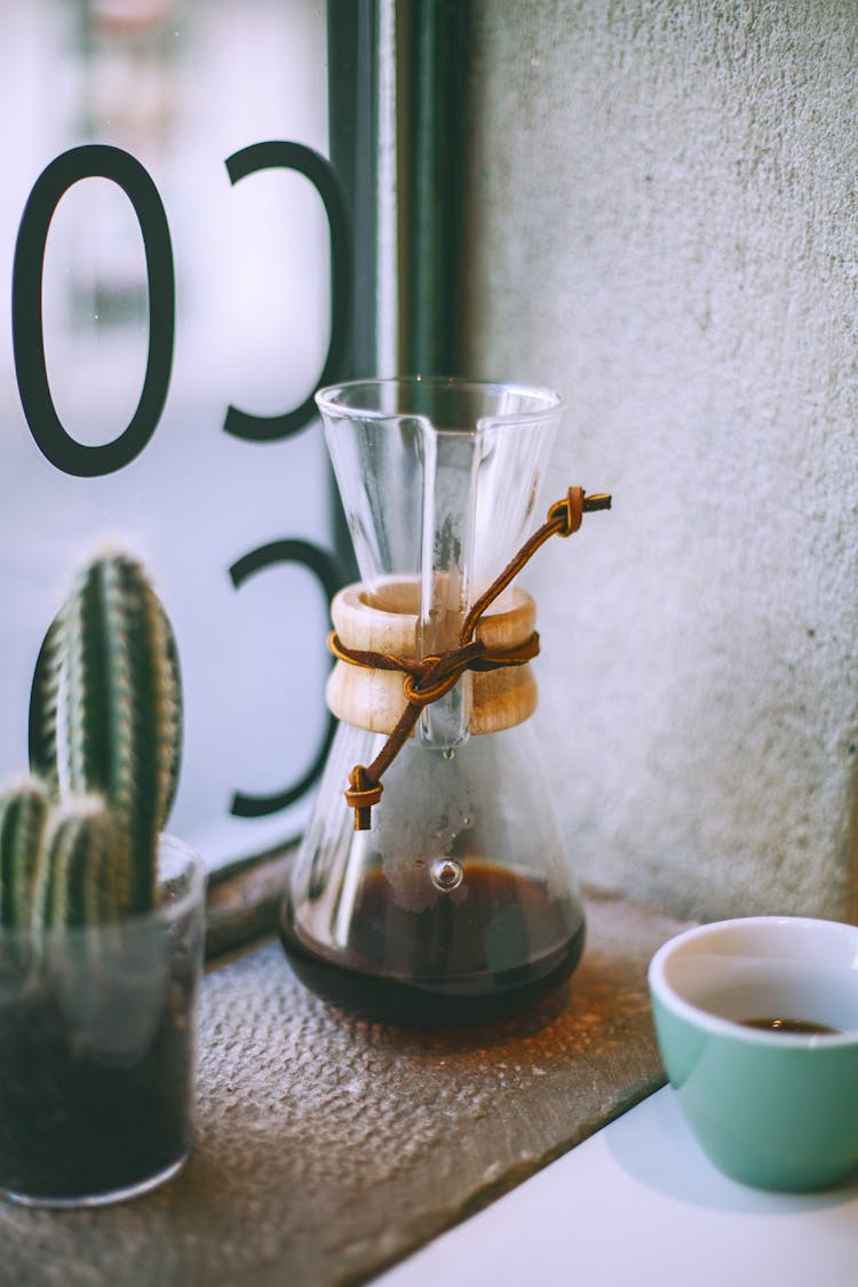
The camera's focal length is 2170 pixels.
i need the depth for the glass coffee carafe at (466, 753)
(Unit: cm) In this image, the depth of the glass coffee carafe at (466, 753) is roughly 74.5 centimeters.
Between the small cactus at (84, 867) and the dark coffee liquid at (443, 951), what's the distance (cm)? The actual distance between the small cactus at (84, 867) and the dark coffee liquid at (443, 951) is close to 14.6 centimeters.
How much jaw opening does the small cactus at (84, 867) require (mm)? The width of the small cactus at (84, 867) is 24 millimeters.
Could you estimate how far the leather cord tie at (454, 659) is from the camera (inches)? The distance between the lens and the leather cord tie at (454, 659) is 27.8 inches.
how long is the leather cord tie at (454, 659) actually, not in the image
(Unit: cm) Lengthwise, the leather cord tie at (454, 659) comes in at around 12.8 centimeters.
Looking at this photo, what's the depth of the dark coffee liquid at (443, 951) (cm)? Relative to the camera, the dark coffee liquid at (443, 951) sits at a depth of 71.7 centimeters.
